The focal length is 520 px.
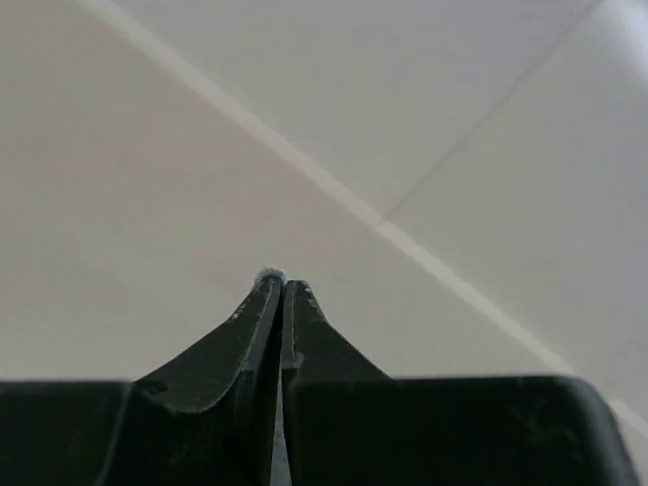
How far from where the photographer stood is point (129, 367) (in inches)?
25.67

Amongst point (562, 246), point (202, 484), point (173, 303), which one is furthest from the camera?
point (562, 246)

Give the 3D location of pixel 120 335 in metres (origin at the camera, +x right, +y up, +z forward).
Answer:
(-0.250, -0.113, 0.624)

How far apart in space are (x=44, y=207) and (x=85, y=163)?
0.068 metres

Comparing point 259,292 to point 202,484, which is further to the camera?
point 259,292

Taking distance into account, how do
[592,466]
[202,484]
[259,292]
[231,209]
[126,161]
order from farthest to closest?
[231,209] → [126,161] → [259,292] → [202,484] → [592,466]

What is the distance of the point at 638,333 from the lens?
0.777m

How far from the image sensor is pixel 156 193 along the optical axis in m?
0.539

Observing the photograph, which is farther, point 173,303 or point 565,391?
point 173,303

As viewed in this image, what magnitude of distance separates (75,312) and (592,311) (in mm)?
690

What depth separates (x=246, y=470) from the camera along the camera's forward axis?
0.071 m

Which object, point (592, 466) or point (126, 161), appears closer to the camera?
point (592, 466)

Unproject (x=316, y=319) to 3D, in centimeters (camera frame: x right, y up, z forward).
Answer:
(-0.2, -1.6, 10.9)

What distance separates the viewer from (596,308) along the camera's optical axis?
74.5cm

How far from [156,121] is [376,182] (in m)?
0.249

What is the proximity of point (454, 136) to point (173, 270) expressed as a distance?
0.355 m

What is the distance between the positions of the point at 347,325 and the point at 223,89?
34.5 centimetres

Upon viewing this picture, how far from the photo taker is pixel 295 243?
2.000ft

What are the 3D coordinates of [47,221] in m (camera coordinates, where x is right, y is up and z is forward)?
(-0.292, 0.023, 0.529)

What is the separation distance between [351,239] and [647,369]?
530mm

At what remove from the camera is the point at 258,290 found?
5.20 inches

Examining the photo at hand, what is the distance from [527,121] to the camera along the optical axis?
594mm

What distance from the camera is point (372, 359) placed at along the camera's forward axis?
0.729 m
